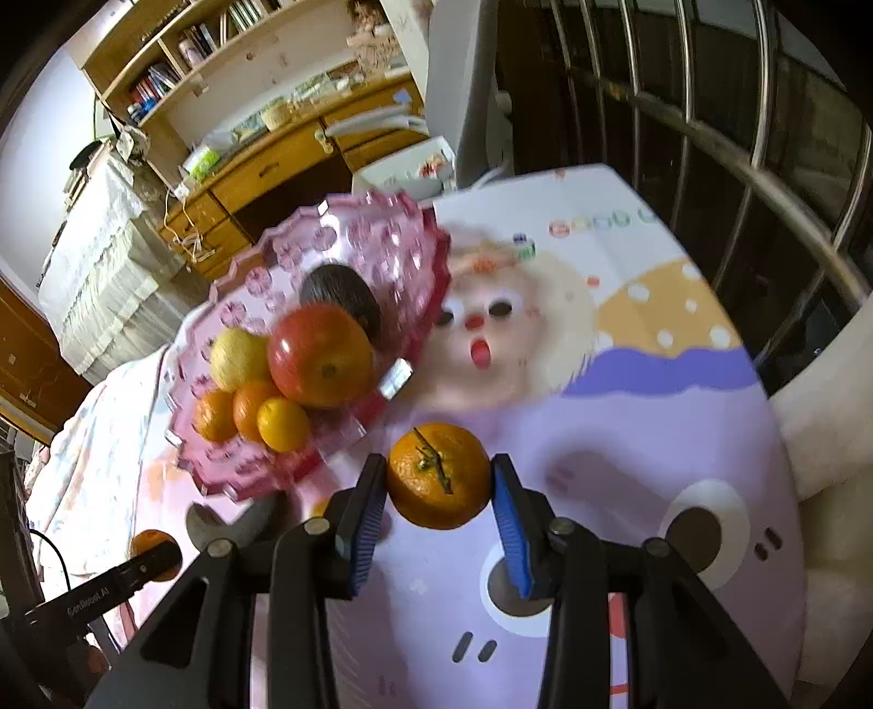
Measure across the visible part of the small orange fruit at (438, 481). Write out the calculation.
Real size ≈ 3.7 cm
Endpoints: (438, 422), (438, 529)
Size in pixels = 529 - 422 = 107 px
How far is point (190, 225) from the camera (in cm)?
92.6
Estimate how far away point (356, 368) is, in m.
0.199
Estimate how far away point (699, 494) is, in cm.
13.8
